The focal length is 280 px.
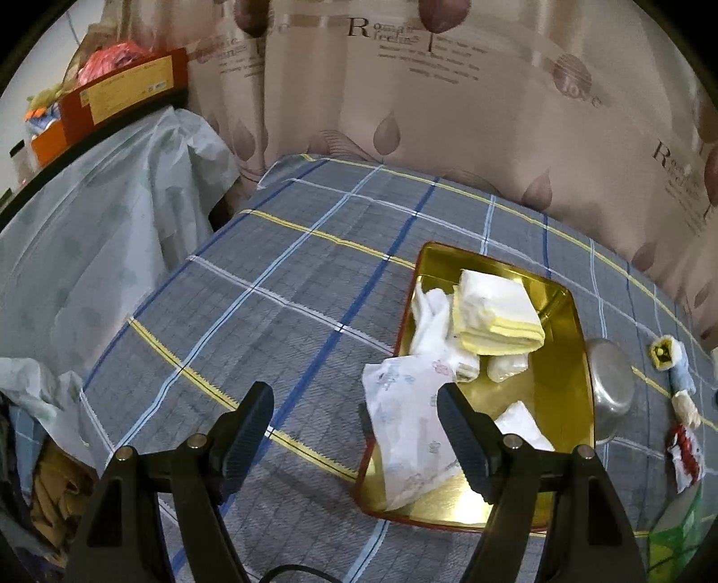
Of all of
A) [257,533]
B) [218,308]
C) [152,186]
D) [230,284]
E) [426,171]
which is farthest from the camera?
[152,186]

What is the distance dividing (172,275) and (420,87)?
44.8 cm

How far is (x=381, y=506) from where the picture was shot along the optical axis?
128 mm

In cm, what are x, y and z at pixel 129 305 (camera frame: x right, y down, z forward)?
(-56.1, -0.8, 51.7)

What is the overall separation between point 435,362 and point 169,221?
2.328ft

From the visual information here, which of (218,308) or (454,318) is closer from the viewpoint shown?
(454,318)

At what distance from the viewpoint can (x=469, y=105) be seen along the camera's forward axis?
0.309m

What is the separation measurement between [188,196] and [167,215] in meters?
0.079

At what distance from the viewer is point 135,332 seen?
22.3cm

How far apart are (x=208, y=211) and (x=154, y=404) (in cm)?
71.8

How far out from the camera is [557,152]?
0.956ft

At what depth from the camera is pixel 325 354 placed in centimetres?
22.7

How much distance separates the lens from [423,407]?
6.16 inches

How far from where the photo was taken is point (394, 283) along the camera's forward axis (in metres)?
0.281

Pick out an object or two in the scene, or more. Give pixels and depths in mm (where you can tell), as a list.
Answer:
- flower-print cloth (409, 426): 148 mm
- curtain (449, 112): 336 mm
- cream scrunchie (687, 408)
- gold tray (566, 395): 188 mm
- blue sock (682, 381)
- metal bowl (610, 395)

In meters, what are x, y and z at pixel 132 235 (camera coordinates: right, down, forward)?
(-0.527, -0.174, 0.481)

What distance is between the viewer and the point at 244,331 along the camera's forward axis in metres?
0.236

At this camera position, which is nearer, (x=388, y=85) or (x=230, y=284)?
(x=230, y=284)
